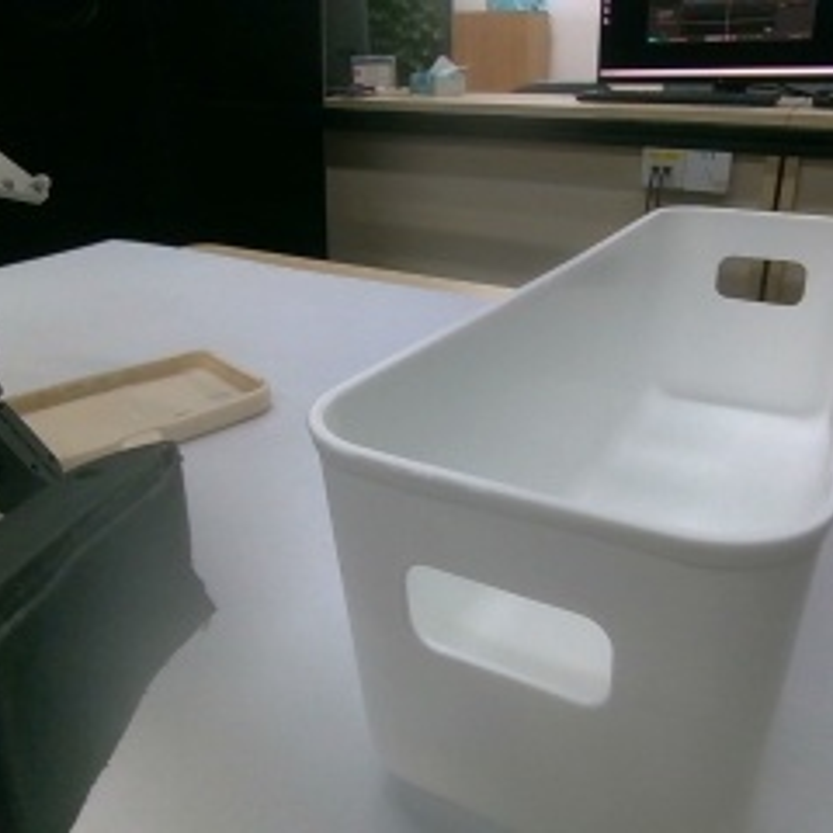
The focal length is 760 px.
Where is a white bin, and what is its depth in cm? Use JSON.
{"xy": [584, 459], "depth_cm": 30.9}
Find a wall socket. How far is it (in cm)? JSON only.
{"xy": [695, 168], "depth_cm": 146.0}
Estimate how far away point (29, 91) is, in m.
1.44
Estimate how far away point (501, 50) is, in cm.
389.9
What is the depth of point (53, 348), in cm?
45.9
